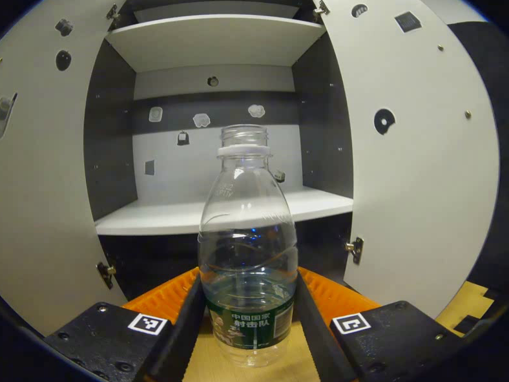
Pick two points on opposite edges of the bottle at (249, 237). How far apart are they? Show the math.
True size ≈ 5.6 cm
Endpoints: (198, 239), (296, 236)
Size in pixels = √((296 − 198)² + (239 − 236)²) = 98 px
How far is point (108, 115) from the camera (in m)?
0.351
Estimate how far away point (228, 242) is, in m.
0.103
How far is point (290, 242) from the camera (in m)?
0.112
